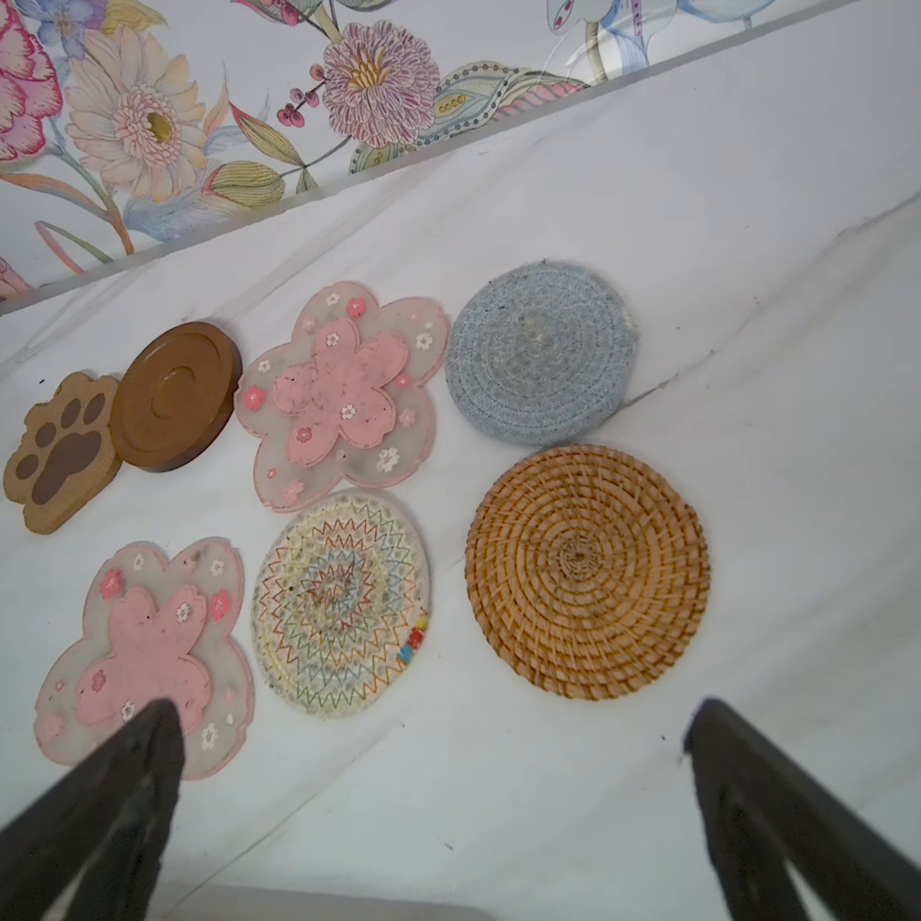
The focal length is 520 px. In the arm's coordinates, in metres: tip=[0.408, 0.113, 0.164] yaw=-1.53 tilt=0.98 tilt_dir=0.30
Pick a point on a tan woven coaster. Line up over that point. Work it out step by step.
Tan woven coaster: at (588, 570)
Where the gripper would land: (549, 718)
Gap right in the picture ≈ 0.024 m
Gap up in the picture ≈ 0.055 m
Picture right, in the arm's axes = (cos(yaw), sin(yaw)) = (cos(-1.53), sin(-1.53)) = (0.041, -0.999)
Picture up, in the arm's axes = (-sin(yaw), cos(yaw)) = (0.999, 0.041)
Move = gap right × picture right + gap up × picture up = 0.024 × (0.041, -0.999) + 0.055 × (0.999, 0.041) = (0.056, -0.022) m
New position = tip + move = (0.408, 0.113) + (0.056, -0.022) = (0.464, 0.091) m
Distance to move = √(0.056² + (-0.022)²) = 0.060 m
Lined up already (within 0.02 m)? 0.060 ≥ 0.02, so no
